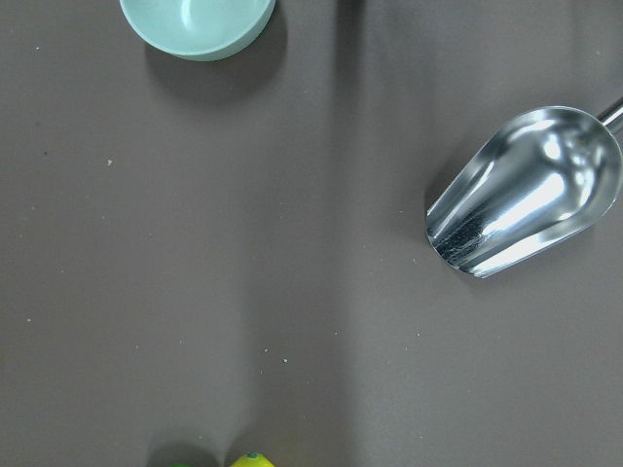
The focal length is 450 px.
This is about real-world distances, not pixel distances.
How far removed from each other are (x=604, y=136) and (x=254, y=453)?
37.9cm

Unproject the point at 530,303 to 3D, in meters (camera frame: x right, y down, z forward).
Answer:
(0.179, 0.058, 0.370)

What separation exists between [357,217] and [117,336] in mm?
250

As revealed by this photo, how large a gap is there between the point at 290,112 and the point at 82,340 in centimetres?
29.0

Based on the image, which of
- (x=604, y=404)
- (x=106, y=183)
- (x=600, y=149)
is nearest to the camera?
(x=600, y=149)

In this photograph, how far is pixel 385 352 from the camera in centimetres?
38.7

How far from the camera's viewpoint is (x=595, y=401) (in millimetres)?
362

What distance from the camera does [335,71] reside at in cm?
39.6

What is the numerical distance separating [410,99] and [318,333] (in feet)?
0.713

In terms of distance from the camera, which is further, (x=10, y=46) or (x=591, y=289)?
(x=10, y=46)

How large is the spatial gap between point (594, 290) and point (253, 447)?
31.9 centimetres

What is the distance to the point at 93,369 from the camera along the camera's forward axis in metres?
0.425

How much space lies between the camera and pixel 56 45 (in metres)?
0.435

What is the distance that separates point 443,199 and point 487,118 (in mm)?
82

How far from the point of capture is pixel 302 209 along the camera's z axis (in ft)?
1.308

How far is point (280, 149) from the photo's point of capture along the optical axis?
402mm

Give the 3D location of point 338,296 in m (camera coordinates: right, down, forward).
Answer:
(0.022, 0.056, 0.393)

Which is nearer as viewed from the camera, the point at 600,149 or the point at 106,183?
the point at 600,149

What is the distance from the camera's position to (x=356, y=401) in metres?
0.390

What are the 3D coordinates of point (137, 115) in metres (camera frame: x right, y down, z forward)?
(-0.164, -0.110, 0.422)

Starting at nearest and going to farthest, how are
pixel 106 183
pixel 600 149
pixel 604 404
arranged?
pixel 600 149 → pixel 604 404 → pixel 106 183

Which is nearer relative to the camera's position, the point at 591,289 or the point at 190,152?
the point at 591,289

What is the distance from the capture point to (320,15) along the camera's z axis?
398mm
